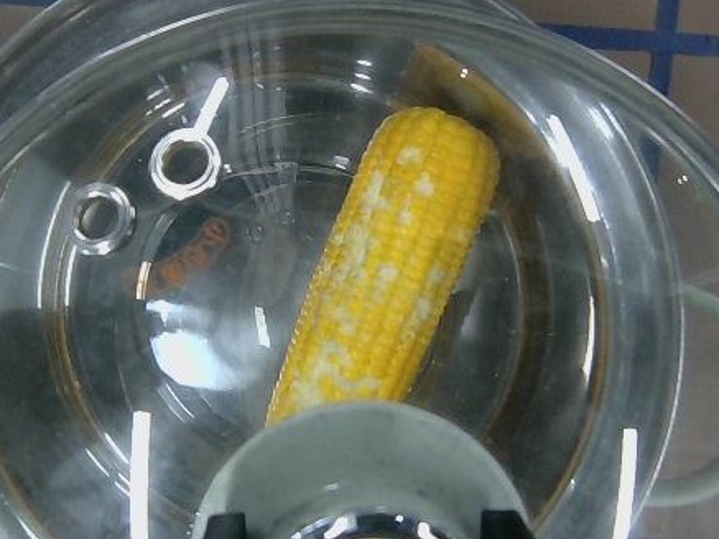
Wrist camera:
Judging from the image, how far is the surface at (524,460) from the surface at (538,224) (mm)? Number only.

83

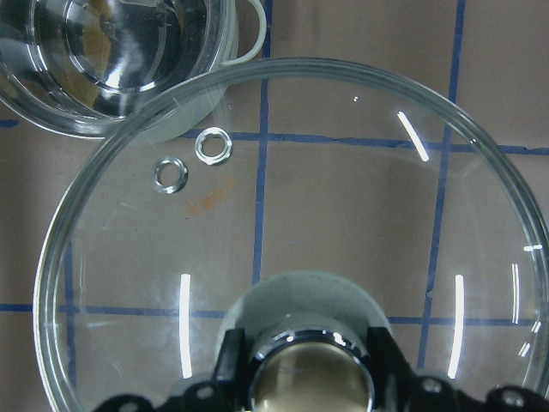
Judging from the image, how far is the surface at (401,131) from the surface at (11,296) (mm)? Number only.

550

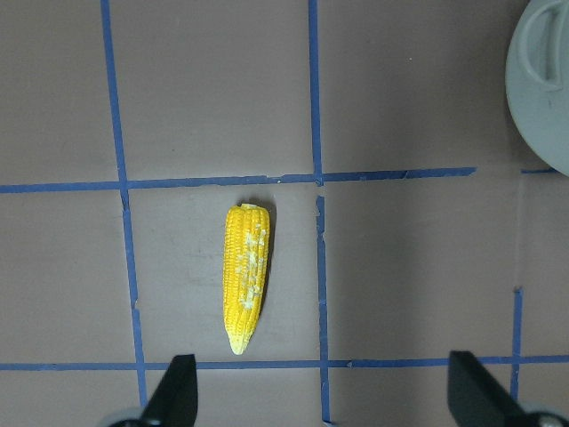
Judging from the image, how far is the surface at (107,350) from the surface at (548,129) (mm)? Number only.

571

